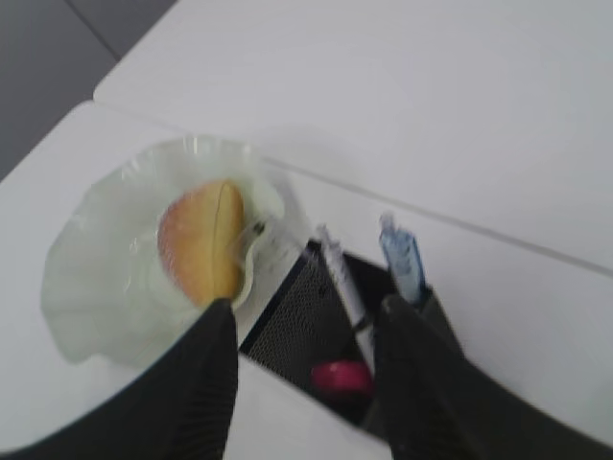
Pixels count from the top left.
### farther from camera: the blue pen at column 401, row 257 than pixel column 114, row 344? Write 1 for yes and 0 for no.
0

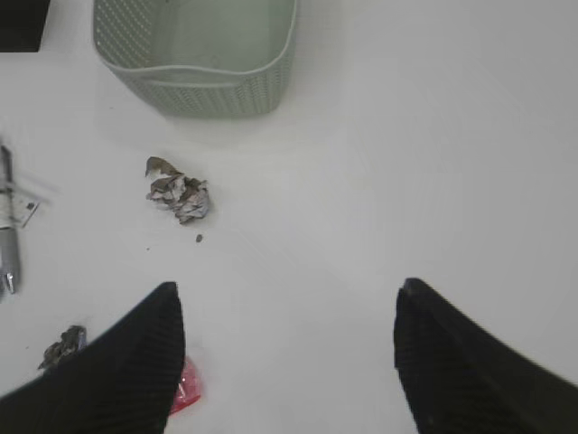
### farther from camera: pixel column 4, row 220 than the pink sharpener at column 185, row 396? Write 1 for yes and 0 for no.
1

